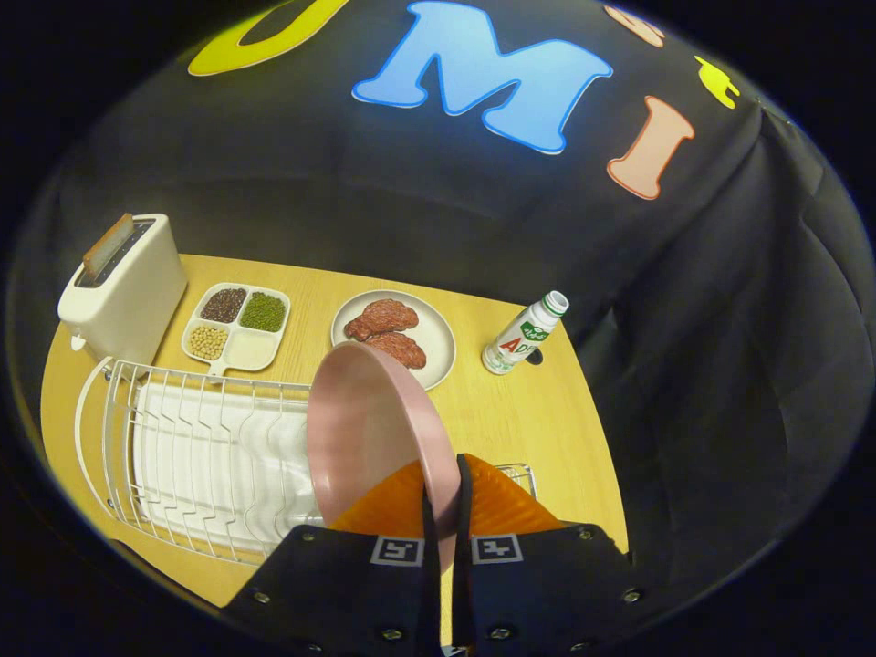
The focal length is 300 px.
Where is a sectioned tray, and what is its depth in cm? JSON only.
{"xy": [239, 327], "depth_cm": 36.3}
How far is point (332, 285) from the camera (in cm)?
51.2
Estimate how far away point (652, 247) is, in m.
0.620
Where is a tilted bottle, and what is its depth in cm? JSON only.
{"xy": [522, 336], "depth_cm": 43.9}
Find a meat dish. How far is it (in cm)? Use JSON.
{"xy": [396, 336], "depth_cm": 46.8}
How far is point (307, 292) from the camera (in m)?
0.477
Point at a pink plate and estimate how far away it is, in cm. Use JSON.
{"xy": [367, 429], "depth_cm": 21.5}
